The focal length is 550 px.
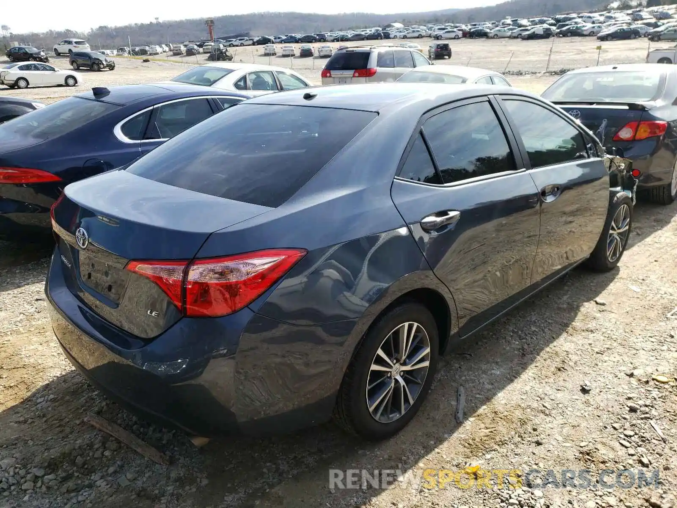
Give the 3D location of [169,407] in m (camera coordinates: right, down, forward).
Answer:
(-0.67, 0.61, 2.16)

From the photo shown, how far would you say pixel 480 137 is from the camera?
10.5 feet

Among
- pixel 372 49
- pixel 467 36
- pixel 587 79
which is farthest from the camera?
pixel 467 36

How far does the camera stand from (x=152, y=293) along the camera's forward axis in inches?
84.0

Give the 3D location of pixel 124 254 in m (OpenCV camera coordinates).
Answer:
(-0.86, 0.00, 2.19)

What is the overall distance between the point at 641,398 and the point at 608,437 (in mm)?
482

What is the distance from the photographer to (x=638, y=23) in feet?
226

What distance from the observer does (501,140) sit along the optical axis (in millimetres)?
3350

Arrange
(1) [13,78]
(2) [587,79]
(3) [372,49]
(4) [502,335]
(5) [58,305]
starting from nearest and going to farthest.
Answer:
1. (5) [58,305]
2. (4) [502,335]
3. (2) [587,79]
4. (3) [372,49]
5. (1) [13,78]

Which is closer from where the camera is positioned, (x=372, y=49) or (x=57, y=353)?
(x=57, y=353)

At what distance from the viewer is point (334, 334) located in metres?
2.28

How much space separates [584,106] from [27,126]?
6104 millimetres

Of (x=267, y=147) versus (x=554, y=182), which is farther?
(x=554, y=182)

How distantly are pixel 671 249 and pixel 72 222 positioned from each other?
215 inches

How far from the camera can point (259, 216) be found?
2.22 m

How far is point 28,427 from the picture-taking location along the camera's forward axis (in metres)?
2.91

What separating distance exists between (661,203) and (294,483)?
6.38 meters

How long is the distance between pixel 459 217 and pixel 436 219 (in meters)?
0.20

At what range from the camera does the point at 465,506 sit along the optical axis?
242cm

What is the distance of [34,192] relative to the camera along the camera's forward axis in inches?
186

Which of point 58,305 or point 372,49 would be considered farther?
point 372,49

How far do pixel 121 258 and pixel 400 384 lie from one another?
1471 millimetres

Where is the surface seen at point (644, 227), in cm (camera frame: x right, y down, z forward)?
(348, -30, 620)
